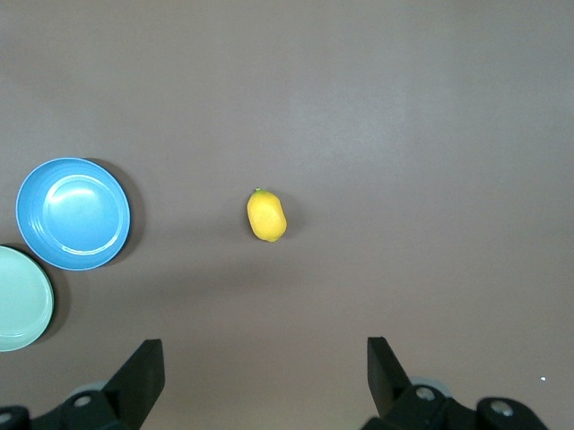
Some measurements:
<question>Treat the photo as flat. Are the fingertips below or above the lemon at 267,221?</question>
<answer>below</answer>
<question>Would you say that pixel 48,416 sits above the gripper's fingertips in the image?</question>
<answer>no</answer>
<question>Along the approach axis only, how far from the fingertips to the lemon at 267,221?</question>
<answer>about 39.9 centimetres</answer>
